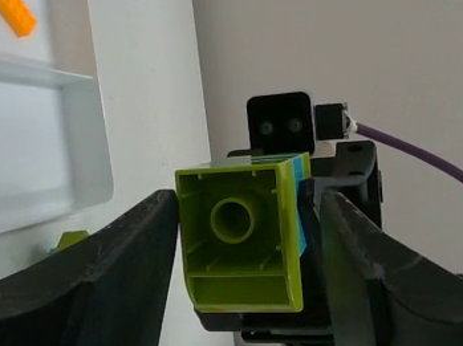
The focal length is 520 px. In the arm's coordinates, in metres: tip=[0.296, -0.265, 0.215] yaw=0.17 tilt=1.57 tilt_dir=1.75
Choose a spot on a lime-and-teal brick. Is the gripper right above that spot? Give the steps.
Lime-and-teal brick: pixel (242, 230)
Where the gripper would land: (250, 202)
Offset right in the picture ≈ 0.011 m
Offset up in the picture ≈ -0.002 m
Picture right, in the arm's axes = (cos(yaw), sin(yaw)) = (cos(0.17), sin(0.17)) = (0.986, 0.169)
Picture up, in the arm's axes = (-sin(yaw), cos(yaw)) = (-0.169, 0.986)
Move = offset right × picture right + offset up × picture up = 0.011 × (0.986, 0.169) + (-0.002) × (-0.169, 0.986) = (0.011, 0.000) m
Target = tip + move = (0.296, -0.265) + (0.011, 0.000) = (0.307, -0.265) m
Distance to move = √(0.011² + 0.000²) = 0.011 m
Lined up (within 0.02 m)? 0.011 < 0.02, so yes
